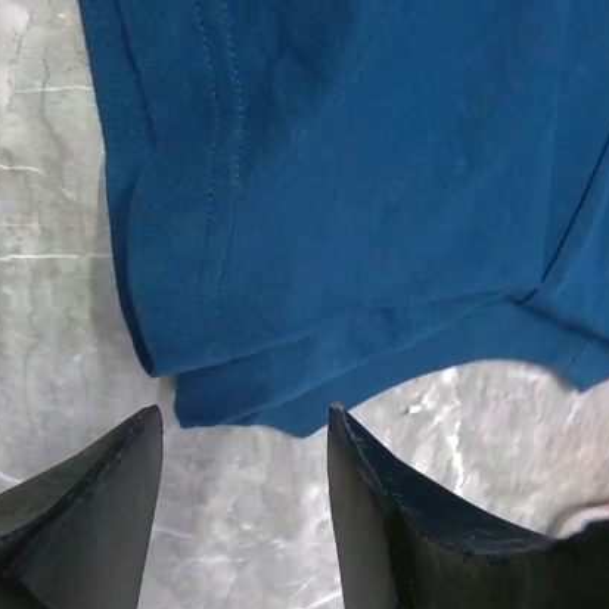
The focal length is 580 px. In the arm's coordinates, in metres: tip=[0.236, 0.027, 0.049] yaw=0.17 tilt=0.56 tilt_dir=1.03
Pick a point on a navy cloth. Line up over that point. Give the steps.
Navy cloth: pixel (366, 195)
Going straight down, the gripper lands at: (212, 378)
Offset right in the image ≈ 0.050 m
Offset up in the image ≈ 0.048 m
Image right, in the arm's axes = (cos(yaw), sin(yaw)) = (cos(0.17), sin(0.17)) = (0.986, 0.169)
Image up, in the arm's axes = (-sin(yaw), cos(yaw)) = (-0.169, 0.986)
Move = offset right × image right + offset up × image up = 0.050 × (0.986, 0.169) + 0.048 × (-0.169, 0.986) = (0.041, 0.056) m
Goal = tip + move = (0.236, 0.027) + (0.041, 0.056) = (0.277, 0.083) m
Length of the move = √(0.041² + 0.056²) = 0.069 m
Lined up before moving (within 0.02 m)? 0.069 ≥ 0.02, so no
